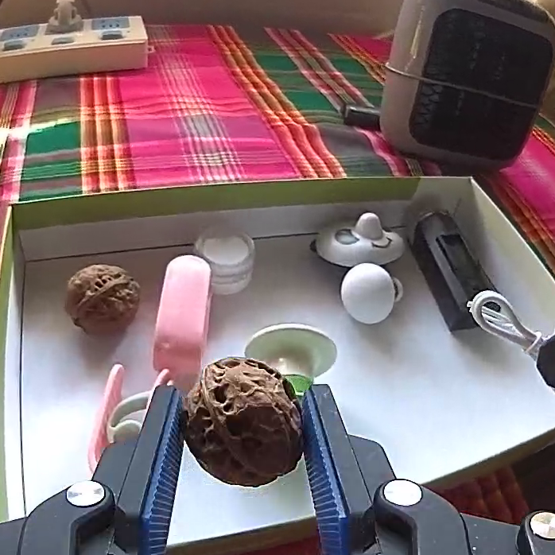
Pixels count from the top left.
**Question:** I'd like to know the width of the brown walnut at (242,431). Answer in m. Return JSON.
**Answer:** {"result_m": 0.03}

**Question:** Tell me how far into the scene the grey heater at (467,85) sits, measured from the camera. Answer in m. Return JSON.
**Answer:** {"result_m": 0.28}

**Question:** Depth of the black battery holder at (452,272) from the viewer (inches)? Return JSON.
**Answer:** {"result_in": 9}

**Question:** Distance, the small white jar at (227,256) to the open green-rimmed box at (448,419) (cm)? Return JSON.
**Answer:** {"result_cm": 12}

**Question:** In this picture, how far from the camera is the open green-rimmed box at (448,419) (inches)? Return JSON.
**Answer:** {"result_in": 7}

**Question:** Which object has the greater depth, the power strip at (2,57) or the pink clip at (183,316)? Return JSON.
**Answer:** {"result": "power strip"}

